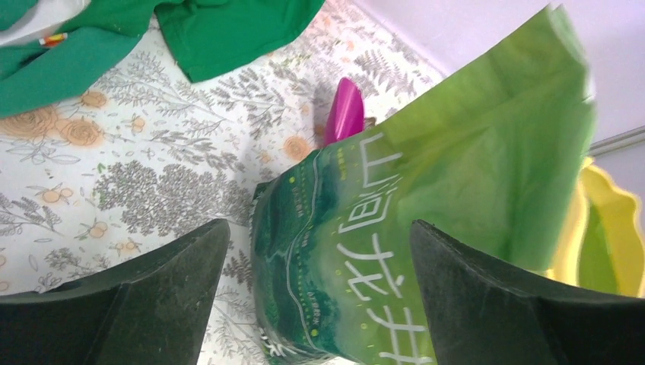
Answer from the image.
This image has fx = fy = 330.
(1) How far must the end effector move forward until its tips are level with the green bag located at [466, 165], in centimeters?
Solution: Something like 4.2 centimeters.
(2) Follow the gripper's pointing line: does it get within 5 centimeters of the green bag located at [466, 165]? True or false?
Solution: false
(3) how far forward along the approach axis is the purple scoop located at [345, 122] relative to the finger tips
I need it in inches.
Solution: Around 11.0 inches to go.
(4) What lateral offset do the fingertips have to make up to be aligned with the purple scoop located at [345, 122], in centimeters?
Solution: Around 3.2 centimeters to the right.
